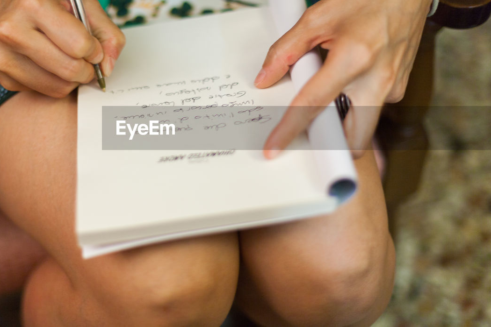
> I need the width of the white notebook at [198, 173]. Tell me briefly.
Just about 15.1cm.
